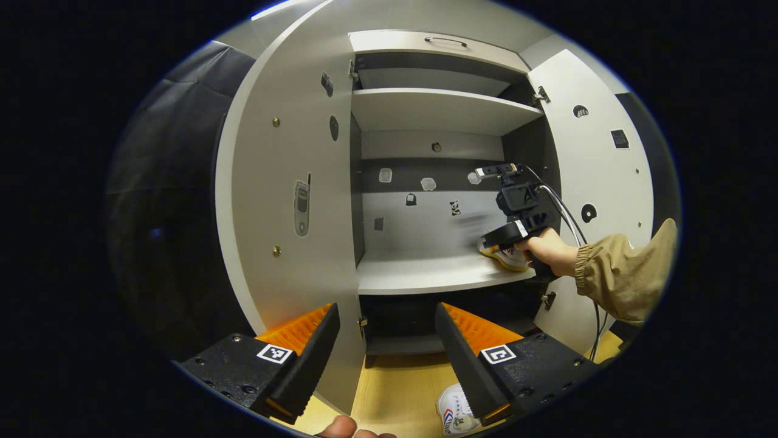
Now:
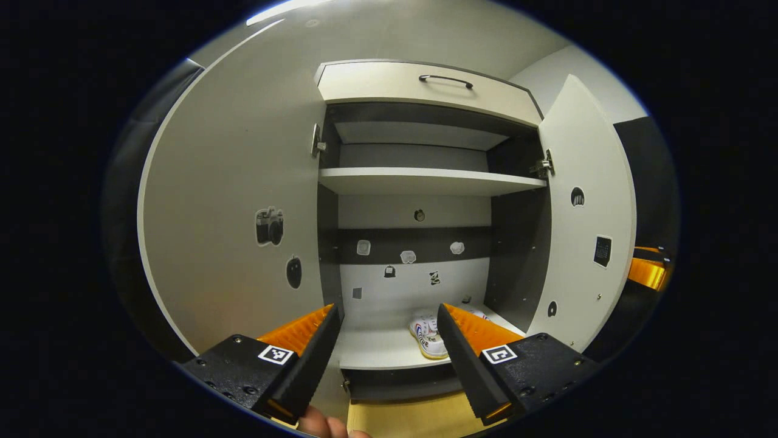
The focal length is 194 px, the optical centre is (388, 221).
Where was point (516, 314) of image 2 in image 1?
hidden
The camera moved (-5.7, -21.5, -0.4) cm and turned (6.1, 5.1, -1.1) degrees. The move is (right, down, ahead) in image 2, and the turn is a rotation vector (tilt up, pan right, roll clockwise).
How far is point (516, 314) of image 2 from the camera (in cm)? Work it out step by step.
Same point in image 1: hidden, so can't triangulate
Depth by eye ≈ 41.8 cm
